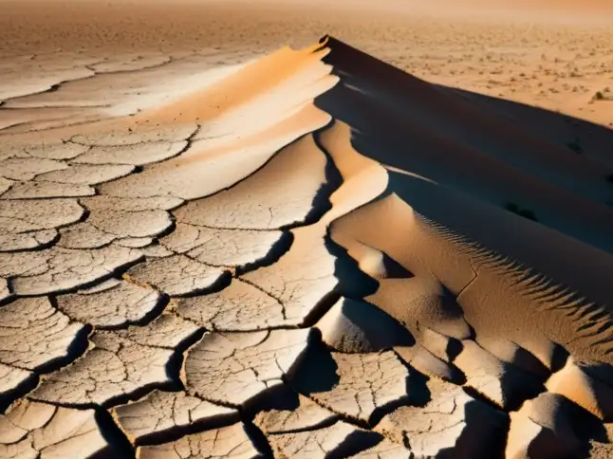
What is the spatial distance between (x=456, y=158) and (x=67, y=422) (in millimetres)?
2966

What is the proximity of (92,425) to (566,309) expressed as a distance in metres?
1.83

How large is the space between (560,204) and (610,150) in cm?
238

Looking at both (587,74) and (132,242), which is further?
(587,74)

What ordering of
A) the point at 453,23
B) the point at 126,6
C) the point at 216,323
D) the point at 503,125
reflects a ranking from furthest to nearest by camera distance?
the point at 126,6, the point at 453,23, the point at 503,125, the point at 216,323

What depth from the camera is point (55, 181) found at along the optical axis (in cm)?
420

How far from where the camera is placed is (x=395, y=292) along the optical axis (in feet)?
9.51

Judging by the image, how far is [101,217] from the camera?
3651 mm

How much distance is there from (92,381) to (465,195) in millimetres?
2036

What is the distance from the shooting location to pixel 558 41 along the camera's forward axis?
15350 mm

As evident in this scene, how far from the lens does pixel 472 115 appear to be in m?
5.69

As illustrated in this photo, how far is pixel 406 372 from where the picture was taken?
8.19ft

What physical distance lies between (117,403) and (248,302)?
72 cm

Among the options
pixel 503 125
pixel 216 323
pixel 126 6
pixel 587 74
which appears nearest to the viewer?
pixel 216 323

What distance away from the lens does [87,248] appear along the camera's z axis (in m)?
3.32

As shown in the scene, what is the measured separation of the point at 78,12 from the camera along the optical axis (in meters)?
21.7

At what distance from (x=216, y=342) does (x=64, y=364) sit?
1.67ft

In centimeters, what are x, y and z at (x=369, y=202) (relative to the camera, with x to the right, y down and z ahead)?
(29, -12, 338)

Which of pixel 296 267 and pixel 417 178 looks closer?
pixel 296 267

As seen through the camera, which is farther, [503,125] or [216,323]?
[503,125]

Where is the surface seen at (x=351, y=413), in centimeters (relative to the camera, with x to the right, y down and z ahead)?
(14, 57, 228)

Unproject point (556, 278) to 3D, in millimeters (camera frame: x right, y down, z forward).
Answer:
(1045, 204, 3058)

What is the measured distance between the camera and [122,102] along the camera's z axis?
7256 millimetres
